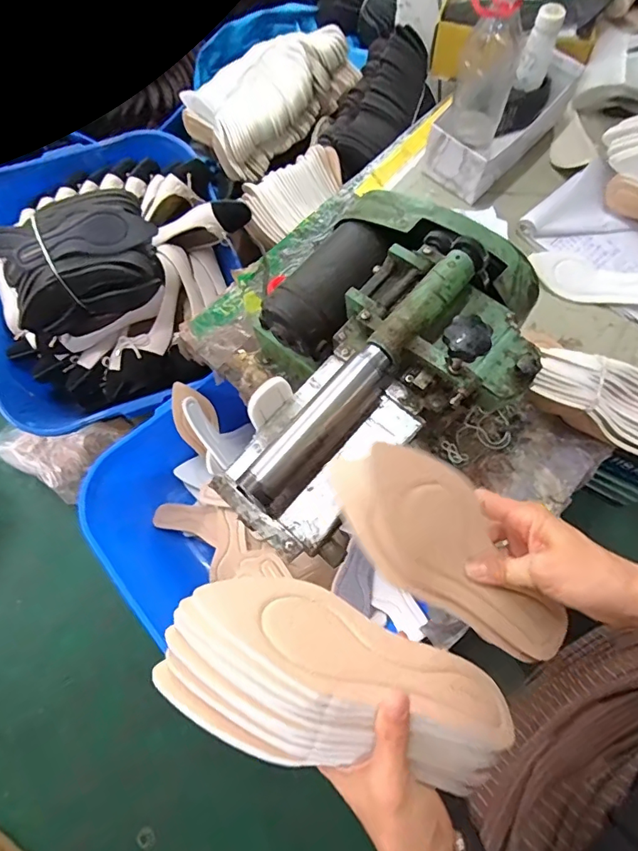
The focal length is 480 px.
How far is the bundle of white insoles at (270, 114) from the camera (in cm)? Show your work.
Edges: (192, 139), (346, 38)
Real size ≈ 44.0 cm
Size in the image = √((346 - 192)² + (139 - 38)²) = 184 px
Depth = focal length × real size / size in the image = 480 × 44.0 / 184 = 114.8 cm
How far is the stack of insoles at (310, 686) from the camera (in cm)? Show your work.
Edges: (174, 612), (488, 770)
Real size ≈ 23.6 cm
Size in the image = √((488 - 174)² + (770 - 612)²) = 352 px
Depth = focal length × real size / size in the image = 480 × 23.6 / 352 = 32.2 cm
